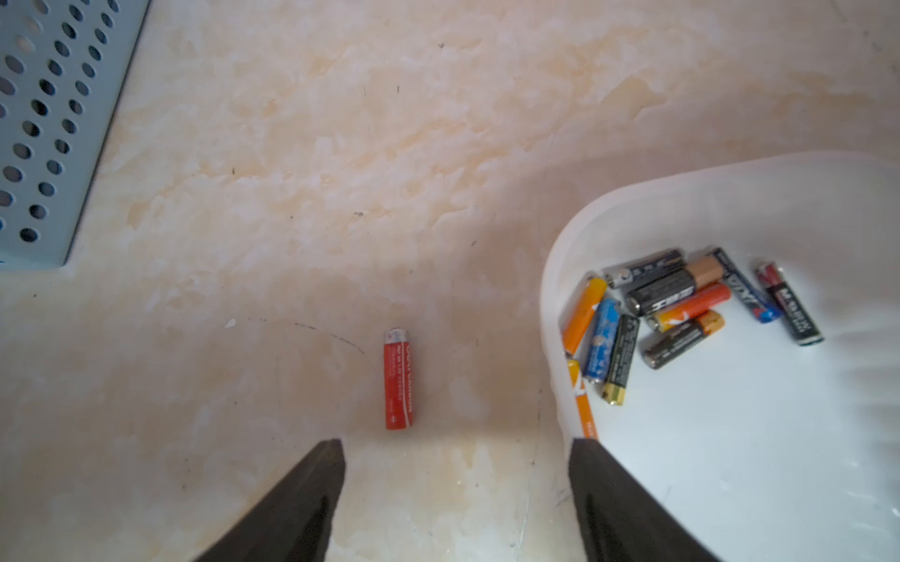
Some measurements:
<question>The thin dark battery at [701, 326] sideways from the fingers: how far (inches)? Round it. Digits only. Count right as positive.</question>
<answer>+5</answer>
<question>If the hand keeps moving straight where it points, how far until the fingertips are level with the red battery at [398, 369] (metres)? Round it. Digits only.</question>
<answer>0.07</answer>
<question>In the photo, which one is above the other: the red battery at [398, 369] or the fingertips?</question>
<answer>the red battery at [398, 369]</answer>
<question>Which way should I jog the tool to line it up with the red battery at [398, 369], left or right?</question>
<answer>left</answer>
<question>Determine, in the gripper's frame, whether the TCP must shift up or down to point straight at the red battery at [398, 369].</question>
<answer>down</answer>
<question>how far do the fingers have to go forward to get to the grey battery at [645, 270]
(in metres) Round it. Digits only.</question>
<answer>0.09</answer>
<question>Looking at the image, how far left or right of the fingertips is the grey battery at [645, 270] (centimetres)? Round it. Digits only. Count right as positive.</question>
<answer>+11</answer>
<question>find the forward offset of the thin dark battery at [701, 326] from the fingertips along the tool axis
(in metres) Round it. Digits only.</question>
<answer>0.07</answer>
